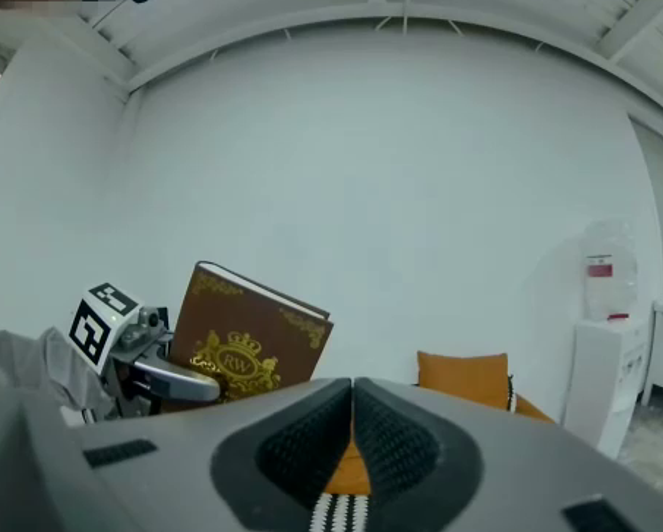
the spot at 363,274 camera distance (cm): 92.4
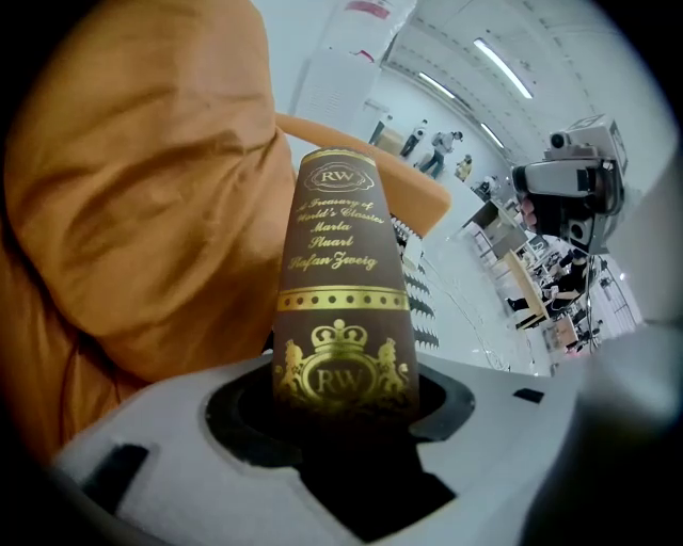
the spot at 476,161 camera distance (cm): 330.3
